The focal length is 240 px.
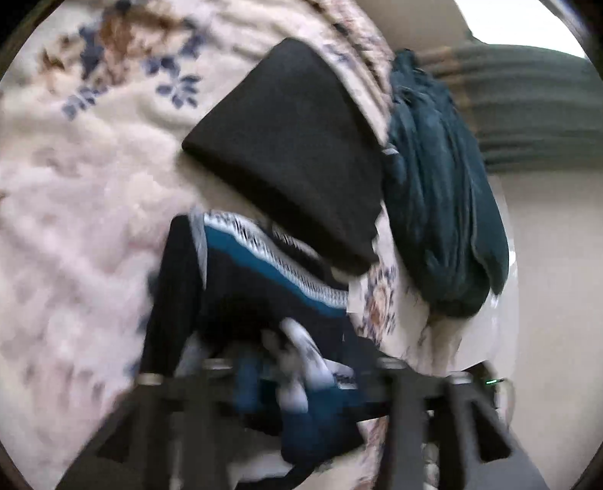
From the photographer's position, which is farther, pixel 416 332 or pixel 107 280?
pixel 416 332

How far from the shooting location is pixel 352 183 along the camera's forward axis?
0.311 metres

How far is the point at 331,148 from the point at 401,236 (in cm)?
30.3

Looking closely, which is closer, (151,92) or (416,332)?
(151,92)

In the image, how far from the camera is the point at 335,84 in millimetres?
288

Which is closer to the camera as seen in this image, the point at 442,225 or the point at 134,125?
the point at 134,125

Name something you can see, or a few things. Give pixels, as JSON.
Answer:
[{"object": "striped garment", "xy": [261, 287]}, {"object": "bed", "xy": [82, 211]}]

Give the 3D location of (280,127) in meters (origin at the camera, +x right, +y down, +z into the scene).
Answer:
(-0.021, -0.117, 0.214)

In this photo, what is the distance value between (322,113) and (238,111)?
0.412 feet

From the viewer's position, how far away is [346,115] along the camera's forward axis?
0.306 metres

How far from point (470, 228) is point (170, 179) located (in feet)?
2.050

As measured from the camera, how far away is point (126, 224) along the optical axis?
0.405 feet

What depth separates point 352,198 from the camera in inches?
12.07

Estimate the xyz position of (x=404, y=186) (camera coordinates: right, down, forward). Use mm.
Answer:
(227, -130, 470)

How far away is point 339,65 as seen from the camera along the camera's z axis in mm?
353

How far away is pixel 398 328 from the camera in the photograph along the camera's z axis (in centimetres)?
51.4

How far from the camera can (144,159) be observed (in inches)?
5.24

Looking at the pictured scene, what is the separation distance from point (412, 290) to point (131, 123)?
688 millimetres
